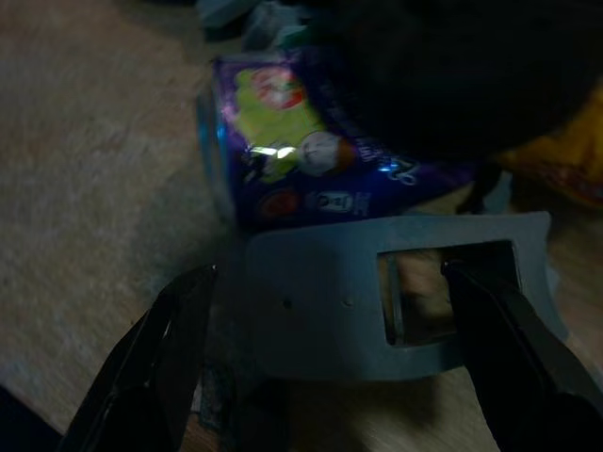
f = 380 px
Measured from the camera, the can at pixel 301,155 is 125 mm away.
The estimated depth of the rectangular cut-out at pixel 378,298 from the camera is 104 mm.
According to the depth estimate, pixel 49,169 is 176 mm from the camera.
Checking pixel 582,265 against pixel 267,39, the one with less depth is pixel 582,265.
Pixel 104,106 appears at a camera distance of 187 mm.
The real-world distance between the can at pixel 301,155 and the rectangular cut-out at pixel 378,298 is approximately 52 mm.
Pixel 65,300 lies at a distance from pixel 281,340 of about 99 mm.
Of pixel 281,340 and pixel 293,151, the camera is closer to pixel 281,340.
